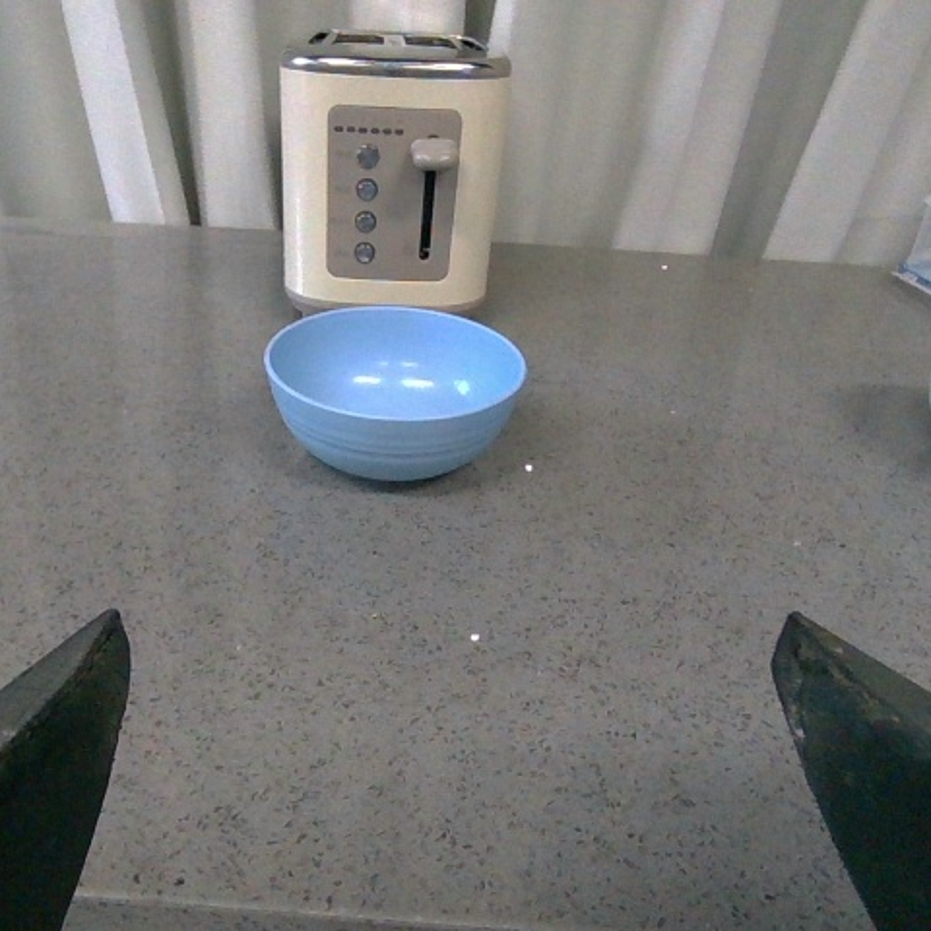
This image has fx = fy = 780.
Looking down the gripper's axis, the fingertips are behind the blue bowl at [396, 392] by thirty-four centimetres.
